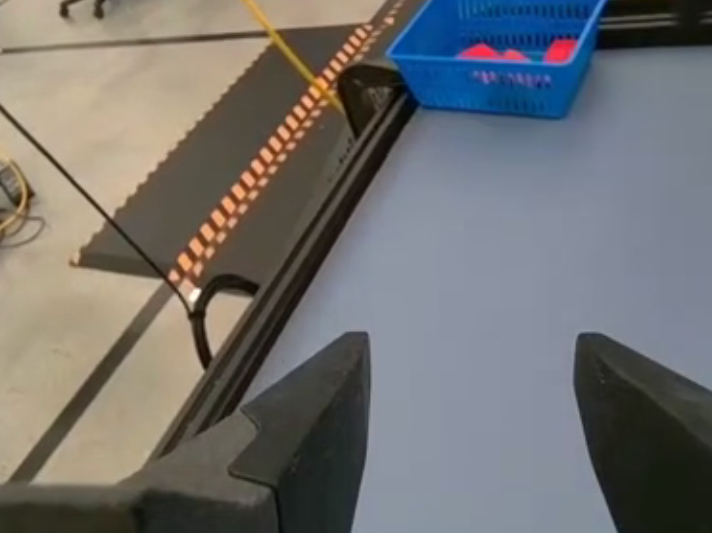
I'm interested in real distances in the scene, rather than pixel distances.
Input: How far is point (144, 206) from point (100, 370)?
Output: 0.69 m
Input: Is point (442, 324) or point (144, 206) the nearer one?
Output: point (442, 324)
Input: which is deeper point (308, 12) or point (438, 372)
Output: point (308, 12)
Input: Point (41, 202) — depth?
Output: 2.49 m
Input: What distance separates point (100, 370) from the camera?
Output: 1.72 m
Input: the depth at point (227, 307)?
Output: 1.54 m
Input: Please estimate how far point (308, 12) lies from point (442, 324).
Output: 2.93 m
